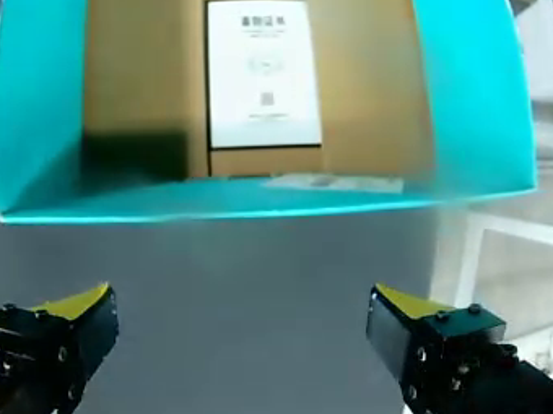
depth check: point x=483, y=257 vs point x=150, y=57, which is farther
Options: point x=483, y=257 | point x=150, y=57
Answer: point x=483, y=257
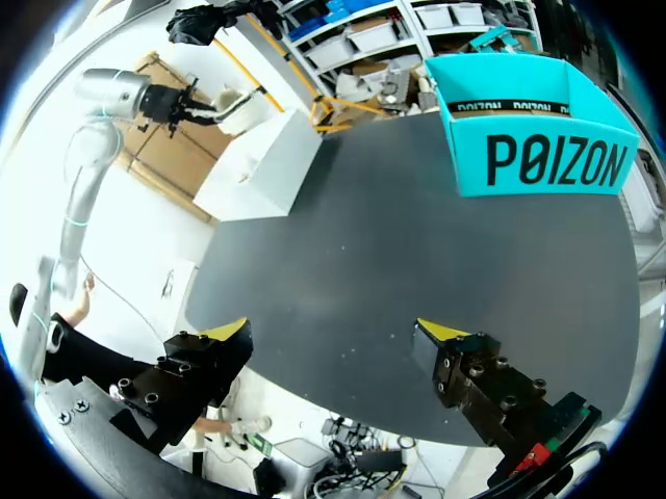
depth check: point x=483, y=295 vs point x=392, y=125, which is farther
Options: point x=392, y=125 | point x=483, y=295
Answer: point x=392, y=125
